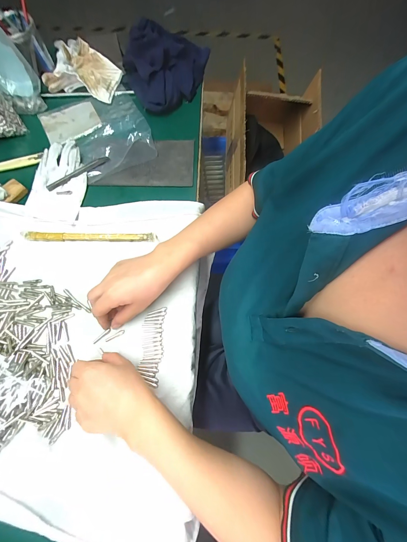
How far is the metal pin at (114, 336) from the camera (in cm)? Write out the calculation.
Edge pixels: (106, 342), (124, 330)
Real span ≈ 3.2 cm
Apparent span = sqrt((124 - 106)^2 + (342 - 330)^2) = 22 px
Focal length ≈ 240 px
Distance from the camera = focal length * real span / apparent span = 240 * 3.2 / 22 = 34.9 cm
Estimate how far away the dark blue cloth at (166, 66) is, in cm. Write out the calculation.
Edge pixels: (126, 46), (200, 84)
Real span ≈ 17.7 cm
Apparent span = sqrt((200 - 126)^2 + (84 - 46)^2) = 83 px
Distance from the camera = focal length * real span / apparent span = 240 * 17.7 / 83 = 51.2 cm
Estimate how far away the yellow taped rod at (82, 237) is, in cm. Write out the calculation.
Edge pixels: (23, 236), (157, 238)
Real span ≈ 22.6 cm
Apparent span = sqrt((157 - 23)^2 + (238 - 236)^2) = 134 px
Distance from the camera = focal length * real span / apparent span = 240 * 22.6 / 134 = 40.5 cm
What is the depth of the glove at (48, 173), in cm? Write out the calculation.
Edge pixels: (74, 140), (47, 220)
Real span ≈ 15.3 cm
Apparent span = sqrt((74 - 47)^2 + (220 - 140)^2) = 84 px
Distance from the camera = focal length * real span / apparent span = 240 * 15.3 / 84 = 43.7 cm
